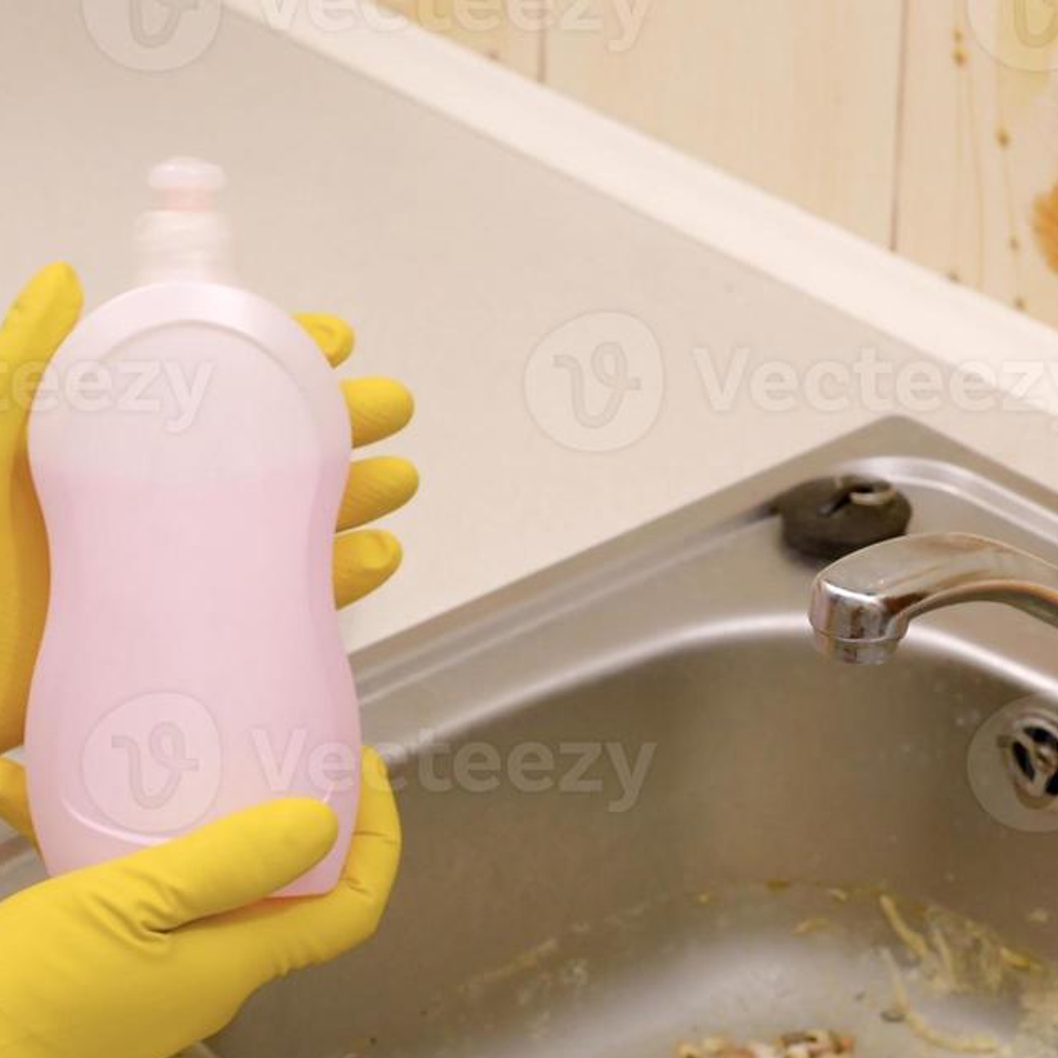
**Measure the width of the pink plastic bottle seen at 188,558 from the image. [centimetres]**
roughly 8.6 centimetres

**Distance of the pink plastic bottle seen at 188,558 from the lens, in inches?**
roughly 48.6 inches

